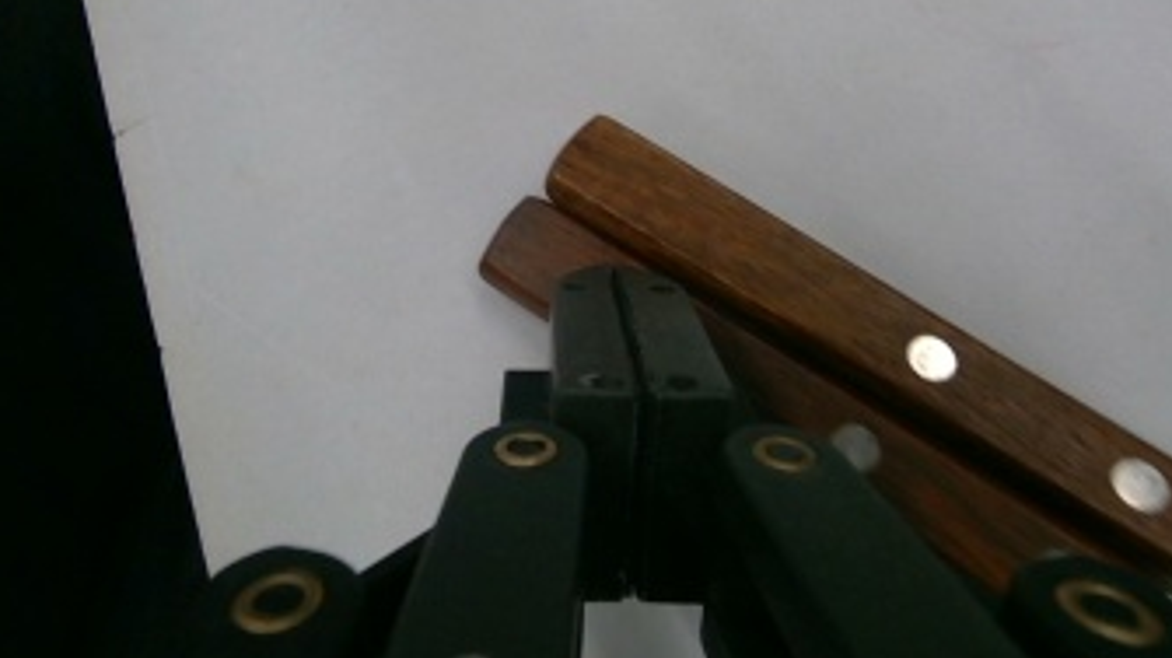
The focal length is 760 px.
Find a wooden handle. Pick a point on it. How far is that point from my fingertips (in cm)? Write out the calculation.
Where the fingertips would meet: pixel (594, 314), depth ~ 11.2 cm
Wooden handle: pixel (816, 306), depth ~ 10.5 cm
Ahead = object depth - fingertip depth = 10.5 - 11.2 = -0.7 cm
Right of the fingertips ~ 3.0 cm
Down from the fingertips ~ -0.1 cm
Distance = sqrt(ahead**2 + right**2 + down**2) = sqrt((-0.7)**2 + 3.0**2 + (-0.1)**2) = 3.1 cm
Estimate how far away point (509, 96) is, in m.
0.142
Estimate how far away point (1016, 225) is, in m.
0.117
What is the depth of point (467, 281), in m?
0.128
